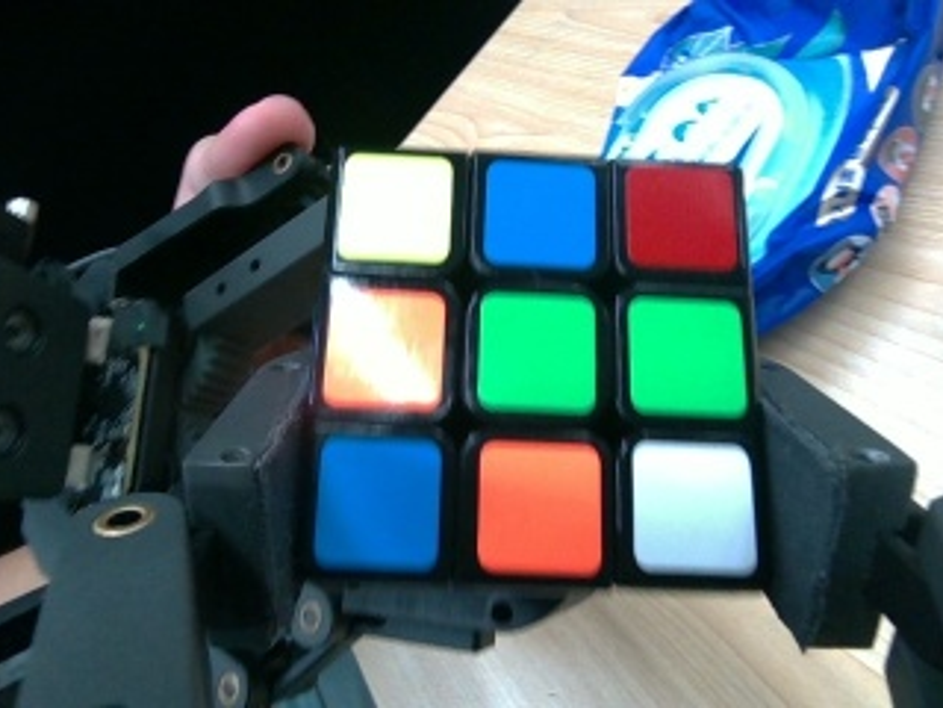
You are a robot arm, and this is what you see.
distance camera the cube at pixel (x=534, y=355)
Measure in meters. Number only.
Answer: 0.083
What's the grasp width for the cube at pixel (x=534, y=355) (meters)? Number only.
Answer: 0.015
